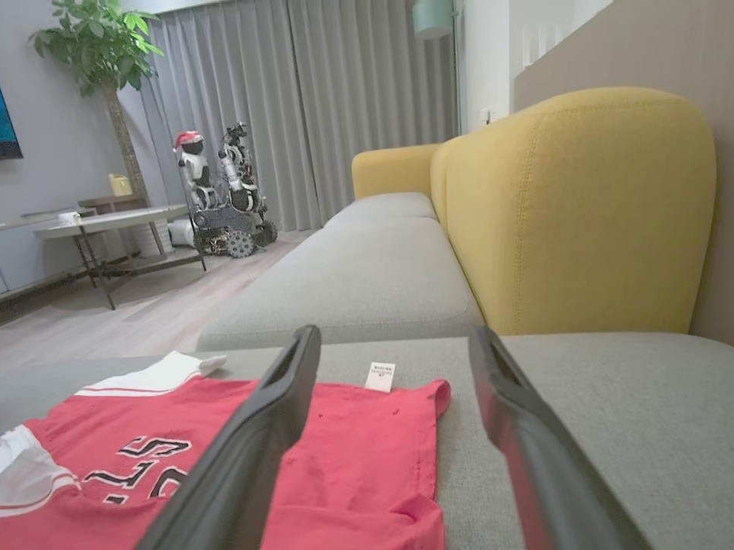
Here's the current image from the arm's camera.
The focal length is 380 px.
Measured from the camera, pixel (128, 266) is 2.75 m away.
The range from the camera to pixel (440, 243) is 1.18 m.
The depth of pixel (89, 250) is 2.42 m.
